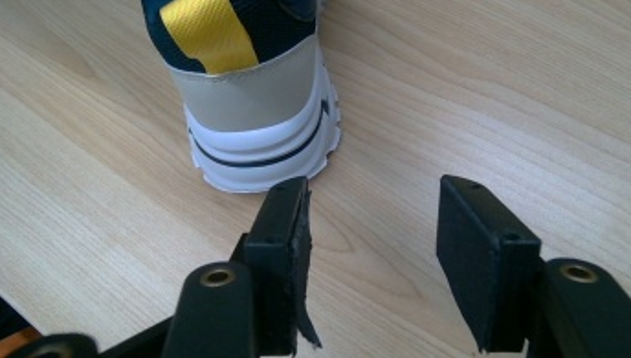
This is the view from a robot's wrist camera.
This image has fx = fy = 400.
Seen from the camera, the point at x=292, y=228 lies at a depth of 82 mm.
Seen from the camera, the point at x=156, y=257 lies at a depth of 213 mm.
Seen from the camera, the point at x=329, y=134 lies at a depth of 209 mm.
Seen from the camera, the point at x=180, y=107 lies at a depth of 244 mm.
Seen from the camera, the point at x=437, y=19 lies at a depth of 246 mm.
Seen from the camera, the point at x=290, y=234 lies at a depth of 80 mm.
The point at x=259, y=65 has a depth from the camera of 156 mm.
